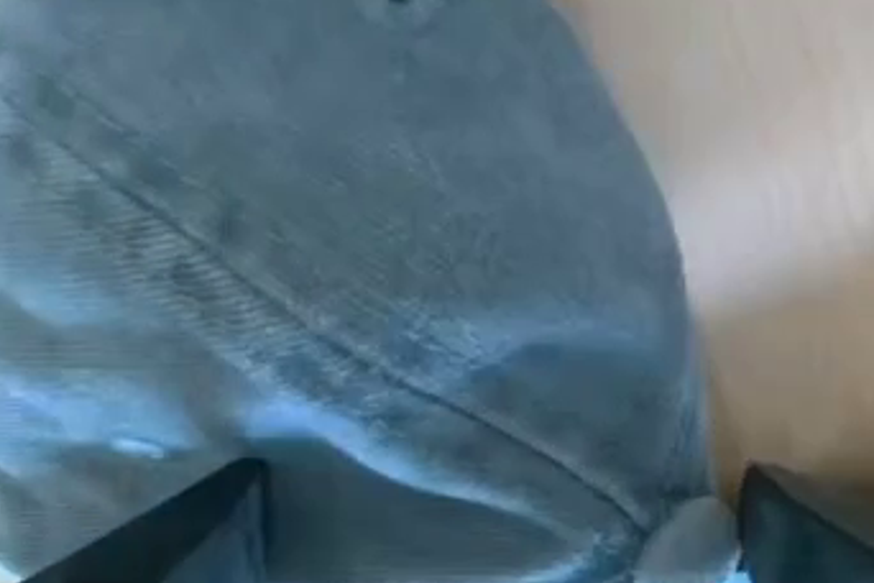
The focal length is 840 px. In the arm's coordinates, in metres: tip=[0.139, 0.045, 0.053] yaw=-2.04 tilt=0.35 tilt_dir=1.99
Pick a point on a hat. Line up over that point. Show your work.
Hat: pixel (182, 203)
Where the gripper would land: (508, 529)
Offset right in the picture ≈ -0.044 m
Offset up in the picture ≈ 0.037 m
Picture right, in the arm's axes = (cos(yaw), sin(yaw)) = (cos(-2.04), sin(-2.04)) = (-0.452, -0.892)
Picture up, in the arm's axes = (-sin(yaw), cos(yaw)) = (0.892, -0.452)
Move = offset right · picture right + offset up · picture up = -0.044 · (-0.452, -0.892) + 0.037 · (0.892, -0.452) = (0.053, 0.023) m
Goal = tip + move = (0.139, 0.045) + (0.053, 0.023) = (0.192, 0.068) m
Distance to move = √(0.053² + 0.023²) = 0.058 m
Lined up before the move (within 0.02 m)? 0.058 ≥ 0.02, so no
